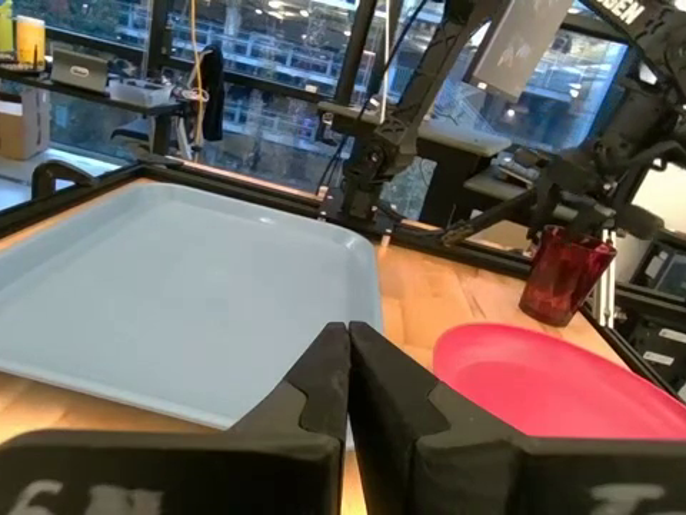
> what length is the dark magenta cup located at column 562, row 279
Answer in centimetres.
12.0 cm
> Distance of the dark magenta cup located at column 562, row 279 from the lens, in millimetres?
594 mm
